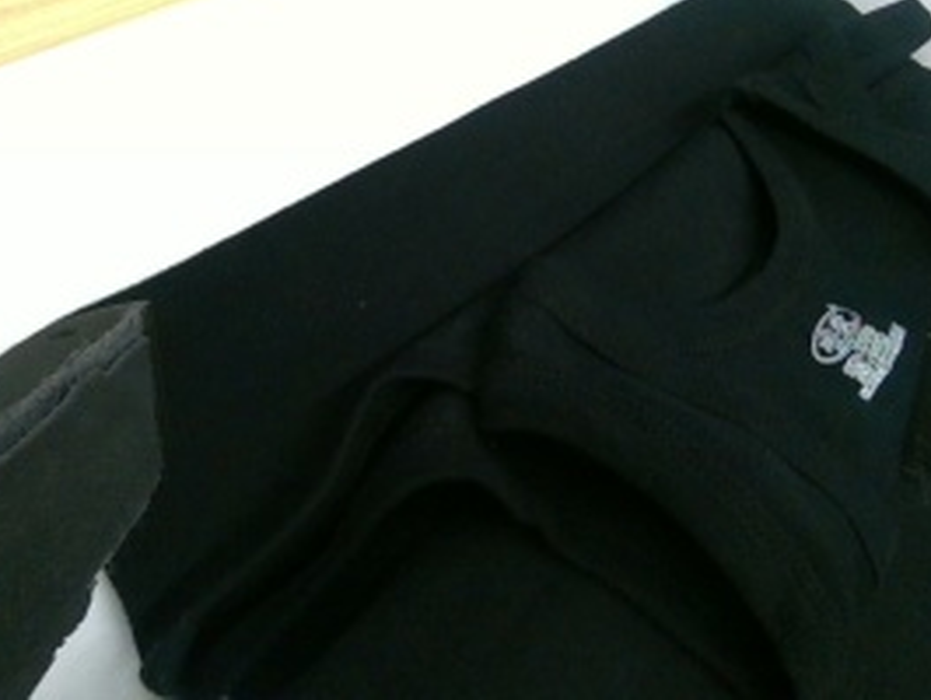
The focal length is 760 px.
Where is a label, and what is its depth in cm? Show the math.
Position in the image: (859, 348)
Edges: (813, 328), (891, 367)
Apparent size = sqrt((891 - 813)^2 + (367 - 328)^2) = 87 px
Physical size ≈ 2.7 cm
Distance from the camera = focal length * physical size / apparent size = 760 * 2.7 / 87 = 23.6 cm
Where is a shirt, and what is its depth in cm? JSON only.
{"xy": [635, 386], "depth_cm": 21.2}
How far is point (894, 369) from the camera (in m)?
0.24
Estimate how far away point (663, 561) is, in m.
0.19
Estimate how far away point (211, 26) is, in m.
0.26
